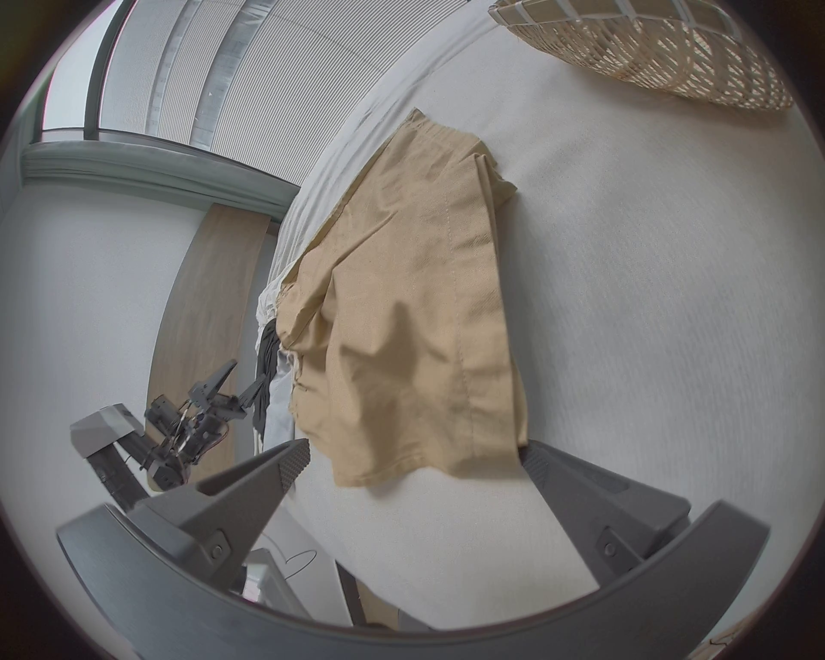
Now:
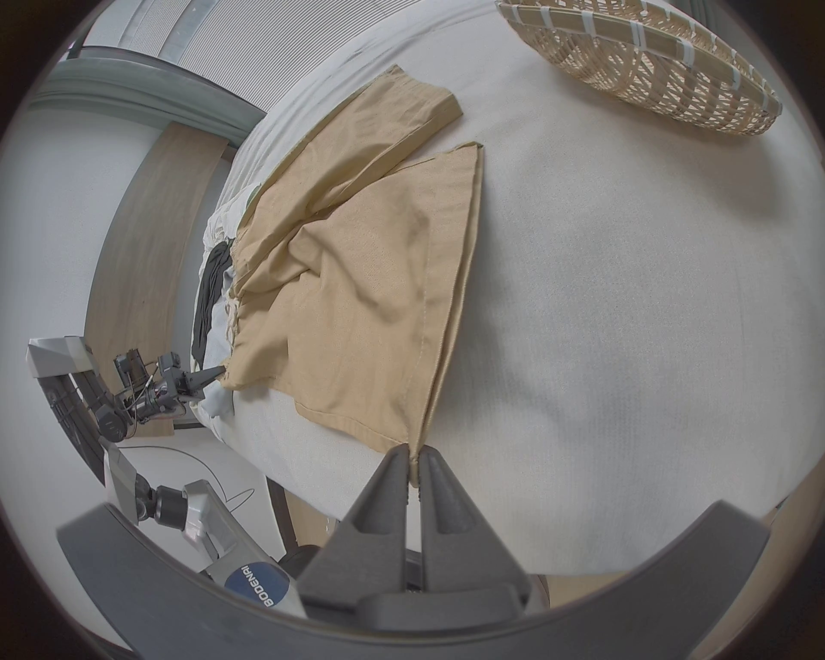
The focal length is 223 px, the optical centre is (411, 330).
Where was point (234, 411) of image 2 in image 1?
[295, 485]
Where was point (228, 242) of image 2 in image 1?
[280, 318]
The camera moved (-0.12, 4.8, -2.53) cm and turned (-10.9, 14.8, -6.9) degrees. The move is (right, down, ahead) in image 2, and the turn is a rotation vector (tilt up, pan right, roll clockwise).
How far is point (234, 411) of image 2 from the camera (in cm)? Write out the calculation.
Same point in image 1: (295, 485)
Lens distortion: too large to triangulate
Depth by eye ≈ 36.8 cm
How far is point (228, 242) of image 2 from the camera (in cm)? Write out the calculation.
Same point in image 1: (280, 318)
Lens distortion: too large to triangulate
Depth by eye ≈ 44.0 cm
